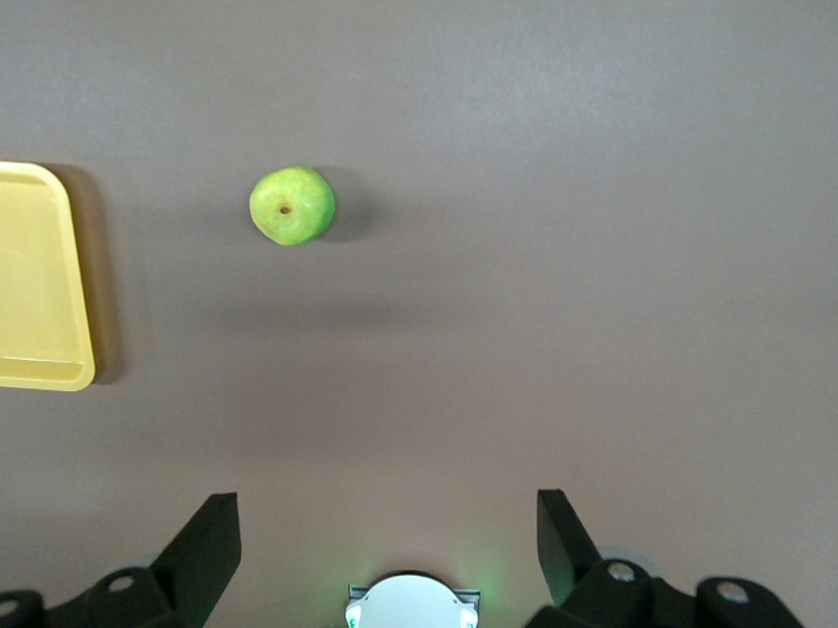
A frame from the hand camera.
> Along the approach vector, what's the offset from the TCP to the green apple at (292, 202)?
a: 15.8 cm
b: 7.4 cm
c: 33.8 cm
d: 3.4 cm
c
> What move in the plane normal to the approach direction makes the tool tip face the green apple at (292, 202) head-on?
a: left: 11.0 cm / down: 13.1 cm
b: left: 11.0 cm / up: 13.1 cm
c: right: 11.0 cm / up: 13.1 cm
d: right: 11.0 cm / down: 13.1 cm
b
